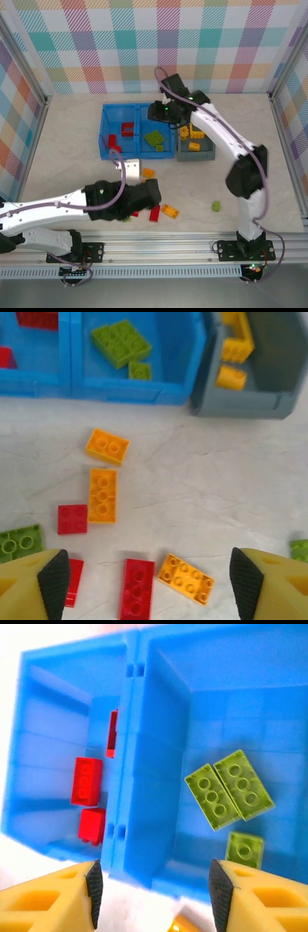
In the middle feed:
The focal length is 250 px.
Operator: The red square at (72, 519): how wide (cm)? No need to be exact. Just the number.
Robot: 3
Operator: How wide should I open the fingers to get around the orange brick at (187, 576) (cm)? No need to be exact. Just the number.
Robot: 3
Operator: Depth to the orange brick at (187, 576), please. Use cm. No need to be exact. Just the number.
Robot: 28
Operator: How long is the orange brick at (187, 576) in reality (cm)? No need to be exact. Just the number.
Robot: 6
